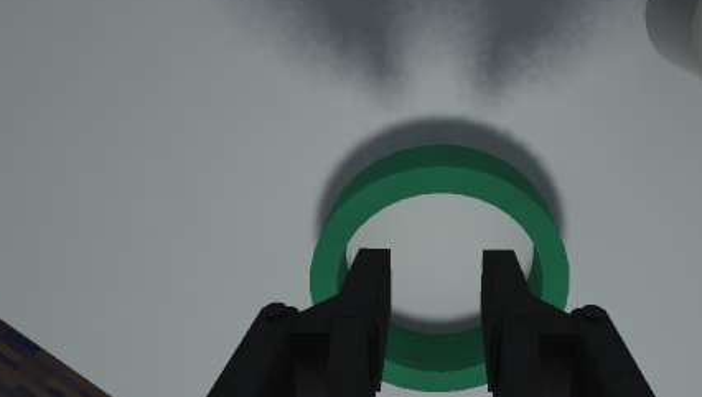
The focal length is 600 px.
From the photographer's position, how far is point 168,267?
259 millimetres

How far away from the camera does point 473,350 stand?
241 mm

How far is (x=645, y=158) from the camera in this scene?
0.698ft

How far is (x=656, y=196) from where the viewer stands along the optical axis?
0.218m

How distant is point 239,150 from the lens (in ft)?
0.768

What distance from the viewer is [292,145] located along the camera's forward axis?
0.230 m

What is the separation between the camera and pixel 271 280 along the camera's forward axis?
256 mm

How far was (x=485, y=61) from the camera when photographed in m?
0.207

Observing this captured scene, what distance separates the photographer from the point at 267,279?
25.6 cm
